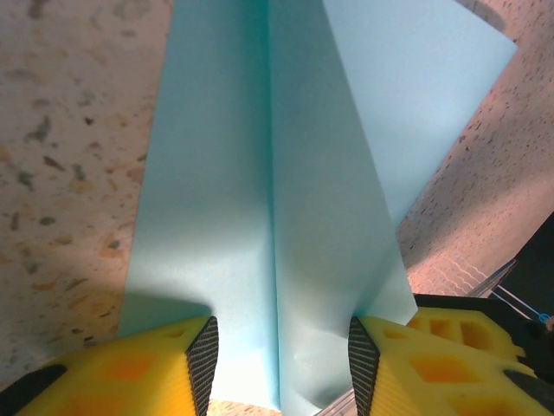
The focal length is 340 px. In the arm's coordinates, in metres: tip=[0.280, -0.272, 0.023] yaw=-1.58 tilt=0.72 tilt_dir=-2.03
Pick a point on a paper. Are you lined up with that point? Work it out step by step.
Paper: pixel (266, 227)
Where the gripper would land if lowered straight down: (257, 301)
Error right in the image ≈ 0.005 m
Error up in the image ≈ 0.029 m
Image right, in the arm's axes = (cos(yaw), sin(yaw)) = (cos(-1.58), sin(-1.58)) = (-0.009, -1.000)
Image up, in the arm's axes = (-sin(yaw), cos(yaw)) = (1.000, -0.009)
Move = error right * image right + error up * image up = 0.005 * (-0.009, -1.000) + 0.029 * (1.000, -0.009) = (0.029, -0.005) m
Target = tip + move = (0.280, -0.272) + (0.029, -0.005) = (0.309, -0.277) m
Distance to move = sqrt(0.029^2 + (-0.005)^2) = 0.029 m
Lined up (within 0.02 m)? 0.029 >= 0.02, so no
